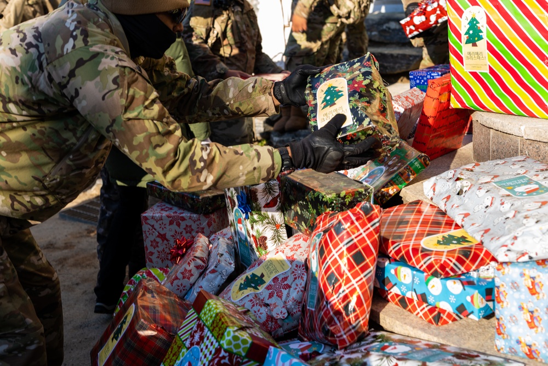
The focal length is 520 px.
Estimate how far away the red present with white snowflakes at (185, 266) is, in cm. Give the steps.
Edge pixels: (207, 237), (168, 289)
Actual span ≈ 28.8 cm
Span in pixels = √((207 - 168)² + (289 - 237)²) = 65 px
Depth = focal length × actual span / span in pixels = 520 × 28.8 / 65 = 230.4 cm
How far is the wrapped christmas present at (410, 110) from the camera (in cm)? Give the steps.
Edge pixels: (414, 87), (403, 139)
Actual span ≈ 26.9 cm
Span in pixels = √((414 - 403)² + (139 - 87)²) = 53 px
Depth = focal length × actual span / span in pixels = 520 × 26.9 / 53 = 263.9 cm
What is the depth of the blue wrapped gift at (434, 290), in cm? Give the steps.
Edge pixels: (374, 279), (494, 300)
Actual span ≈ 38.2 cm
Span in pixels = √((494 - 374)² + (300 - 279)²) = 122 px
Depth = focal length × actual span / span in pixels = 520 × 38.2 / 122 = 162.8 cm
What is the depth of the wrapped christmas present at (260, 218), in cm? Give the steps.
Edge pixels: (233, 188), (247, 267)
Actual span ≈ 35.6 cm
Span in pixels = √((247 - 233)² + (267 - 188)²) = 80 px
Depth = focal length × actual span / span in pixels = 520 × 35.6 / 80 = 231.4 cm
